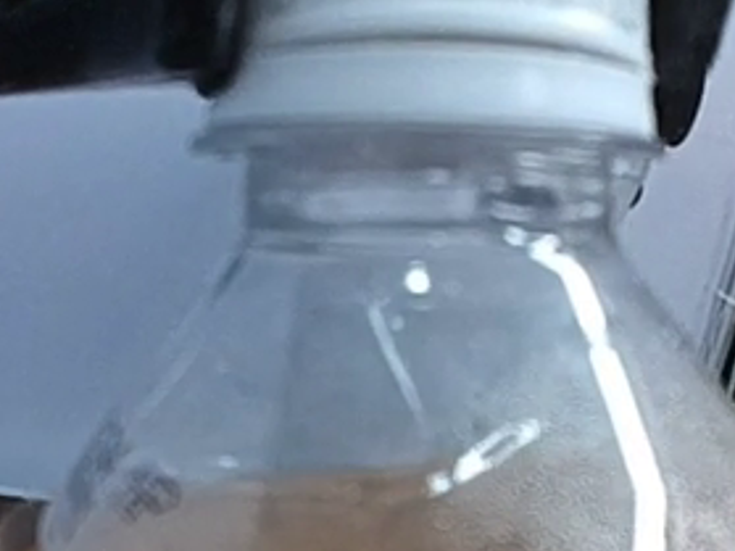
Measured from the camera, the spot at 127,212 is 64.9 cm away.
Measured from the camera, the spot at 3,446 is 68.3 cm away.
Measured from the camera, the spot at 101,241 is 65.2 cm away.
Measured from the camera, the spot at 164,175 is 64.6 cm away.
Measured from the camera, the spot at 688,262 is 71.2 cm away.
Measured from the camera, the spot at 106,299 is 66.3 cm away.
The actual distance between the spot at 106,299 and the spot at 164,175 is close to 10.5 cm.
